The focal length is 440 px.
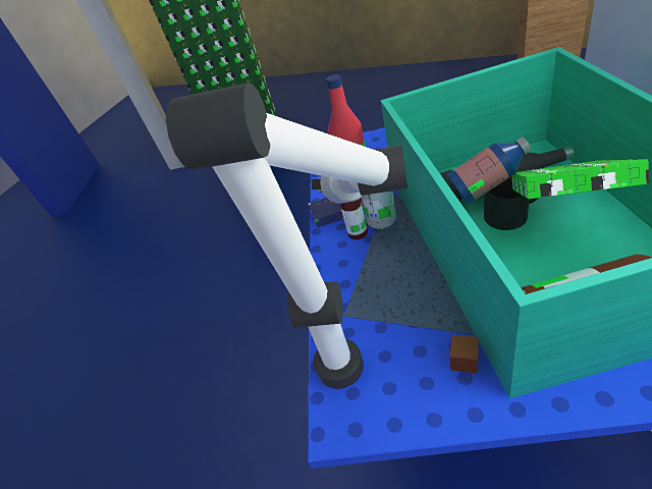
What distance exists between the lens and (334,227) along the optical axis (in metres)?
1.023

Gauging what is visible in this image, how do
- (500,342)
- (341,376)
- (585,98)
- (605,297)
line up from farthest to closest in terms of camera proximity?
(585,98) > (341,376) > (500,342) > (605,297)

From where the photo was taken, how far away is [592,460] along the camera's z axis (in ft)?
3.871

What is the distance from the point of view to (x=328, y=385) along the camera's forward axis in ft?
2.367

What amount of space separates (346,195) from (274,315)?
1147 millimetres

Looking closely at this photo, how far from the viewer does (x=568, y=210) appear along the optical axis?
891 mm

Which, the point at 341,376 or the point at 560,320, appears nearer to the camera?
the point at 560,320

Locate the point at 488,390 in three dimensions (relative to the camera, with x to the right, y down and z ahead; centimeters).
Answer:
(24.6, 22.2, 66.6)

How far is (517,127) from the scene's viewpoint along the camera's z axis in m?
1.043

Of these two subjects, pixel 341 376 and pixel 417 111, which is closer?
pixel 341 376

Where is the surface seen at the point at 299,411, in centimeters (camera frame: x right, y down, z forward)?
(-9.1, 56.0, 147.6)

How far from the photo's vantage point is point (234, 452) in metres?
1.421

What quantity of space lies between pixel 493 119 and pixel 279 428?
1.131m

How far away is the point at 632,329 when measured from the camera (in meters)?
0.582

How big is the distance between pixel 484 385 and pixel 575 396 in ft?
0.402

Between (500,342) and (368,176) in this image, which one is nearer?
(368,176)

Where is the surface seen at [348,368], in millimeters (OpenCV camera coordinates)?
(37, 199, 707)

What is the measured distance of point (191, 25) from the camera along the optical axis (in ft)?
6.998

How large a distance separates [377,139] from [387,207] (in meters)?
0.395

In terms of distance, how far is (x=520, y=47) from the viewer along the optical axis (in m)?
2.201

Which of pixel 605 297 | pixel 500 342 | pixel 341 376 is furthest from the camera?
pixel 341 376

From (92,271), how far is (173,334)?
780 millimetres

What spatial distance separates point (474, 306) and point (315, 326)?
0.845 ft
